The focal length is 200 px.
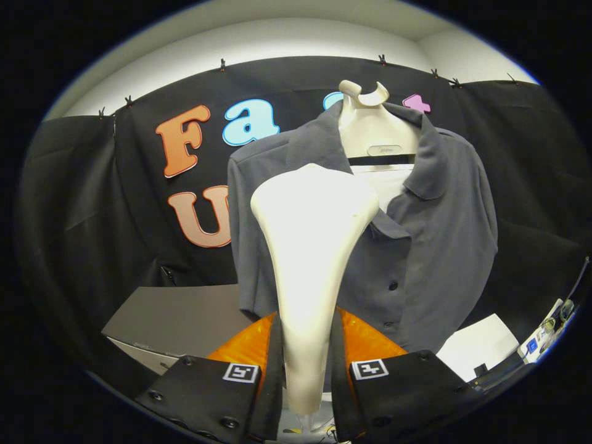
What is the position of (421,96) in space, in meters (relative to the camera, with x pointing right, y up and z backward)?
(0.681, 0.821, -0.742)

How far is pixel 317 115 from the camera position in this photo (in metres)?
0.79

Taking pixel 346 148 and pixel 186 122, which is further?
pixel 186 122

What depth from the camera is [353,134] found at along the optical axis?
235mm

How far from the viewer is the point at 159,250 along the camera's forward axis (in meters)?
0.95

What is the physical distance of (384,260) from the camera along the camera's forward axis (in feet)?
0.80

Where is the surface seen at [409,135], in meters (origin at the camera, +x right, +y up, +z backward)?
(0.157, 0.142, -0.229)

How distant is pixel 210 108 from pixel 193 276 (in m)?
1.05

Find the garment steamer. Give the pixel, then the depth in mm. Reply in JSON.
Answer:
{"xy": [309, 247], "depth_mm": 121}

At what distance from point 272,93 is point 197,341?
3.506 ft

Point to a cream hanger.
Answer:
[371,123]

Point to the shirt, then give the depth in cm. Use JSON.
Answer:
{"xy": [435, 247], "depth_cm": 24.0}

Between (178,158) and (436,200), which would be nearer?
(436,200)

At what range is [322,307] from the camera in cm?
11.5

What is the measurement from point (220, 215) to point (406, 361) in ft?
3.10

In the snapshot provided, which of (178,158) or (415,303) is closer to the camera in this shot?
(415,303)

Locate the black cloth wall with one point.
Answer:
[78, 203]

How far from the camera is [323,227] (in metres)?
0.12

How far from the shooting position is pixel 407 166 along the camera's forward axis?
22.5cm

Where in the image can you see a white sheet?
(475, 346)

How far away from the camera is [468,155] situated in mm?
216

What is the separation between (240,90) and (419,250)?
1002mm
